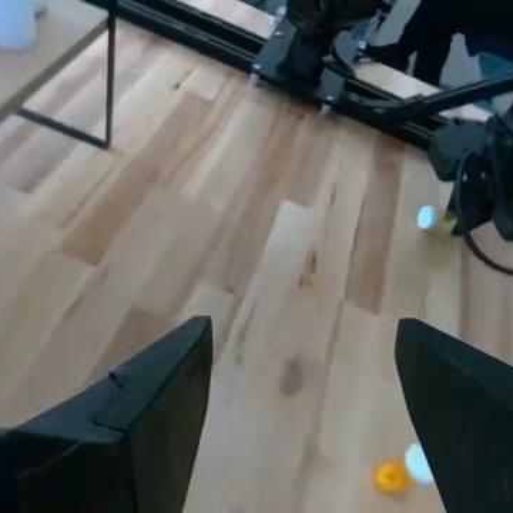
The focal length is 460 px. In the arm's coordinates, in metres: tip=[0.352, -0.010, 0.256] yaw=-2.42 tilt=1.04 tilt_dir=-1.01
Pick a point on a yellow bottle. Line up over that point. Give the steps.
Yellow bottle: at (395, 470)
Spot straight below the gripper: below the image
Gap right in the image ≈ 0.161 m
Gap up in the image ≈ 0.041 m
Image right, in the arm's axes = (cos(yaw), sin(yaw)) = (cos(-2.42), sin(-2.42)) = (-0.751, -0.661)
Image up, in the arm's axes = (-sin(yaw), cos(yaw)) = (0.661, -0.751)
Move = gap right × image right + gap up × image up = 0.161 × (-0.751, -0.661) + 0.041 × (0.661, -0.751) = (-0.094, -0.137) m
Goal = tip + move = (0.352, -0.010) + (-0.094, -0.137) = (0.258, -0.147) m
Length of the move = √((-0.094)² + (-0.137)²) = 0.166 m
Lined up already (within 0.02 m)? 0.166 ≥ 0.02, so no
